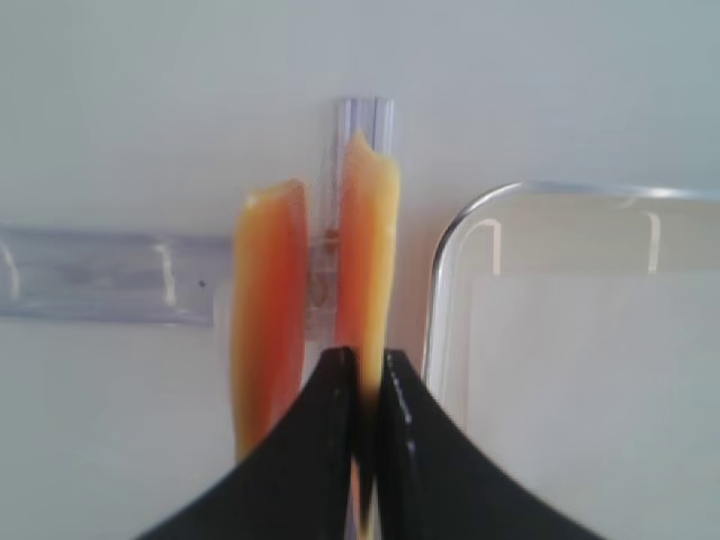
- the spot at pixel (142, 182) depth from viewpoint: 20.0 cm
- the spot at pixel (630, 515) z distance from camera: 23.2 cm
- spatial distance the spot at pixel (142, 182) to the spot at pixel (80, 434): 10.7 cm
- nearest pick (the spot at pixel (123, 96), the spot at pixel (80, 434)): The spot at pixel (123, 96)
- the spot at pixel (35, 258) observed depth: 20.6 cm
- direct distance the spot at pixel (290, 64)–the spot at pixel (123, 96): 5.9 cm
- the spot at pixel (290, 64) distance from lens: 18.9 cm
